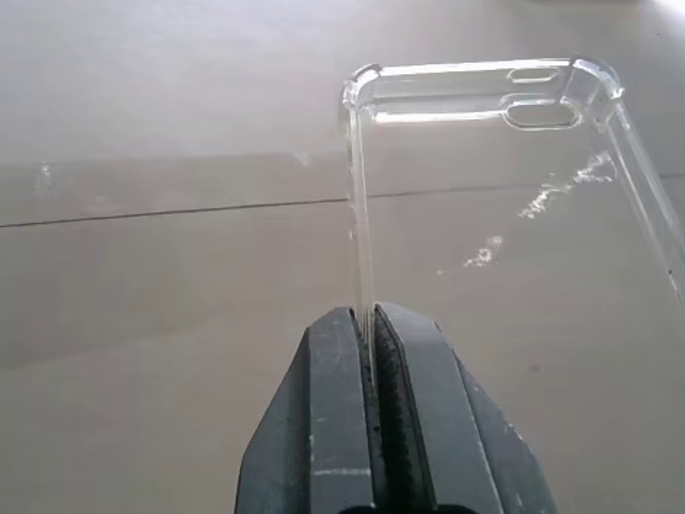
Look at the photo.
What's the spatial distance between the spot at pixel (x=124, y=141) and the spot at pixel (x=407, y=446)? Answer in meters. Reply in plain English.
Going straight from the spot at pixel (x=124, y=141) to the spot at pixel (x=407, y=446) covers 0.150 meters.

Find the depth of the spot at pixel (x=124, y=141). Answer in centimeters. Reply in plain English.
From where the picture was taken, the spot at pixel (x=124, y=141) is about 17.9 centimeters away.

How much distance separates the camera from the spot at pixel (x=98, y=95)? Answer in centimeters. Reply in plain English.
Measured from the camera, the spot at pixel (x=98, y=95) is 18.5 centimeters away.

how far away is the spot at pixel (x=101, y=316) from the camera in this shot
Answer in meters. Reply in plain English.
The estimated depth of the spot at pixel (x=101, y=316) from the camera is 0.141 meters.

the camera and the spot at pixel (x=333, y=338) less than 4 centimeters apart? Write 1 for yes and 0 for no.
0

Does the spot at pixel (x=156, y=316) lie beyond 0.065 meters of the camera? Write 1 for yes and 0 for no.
1

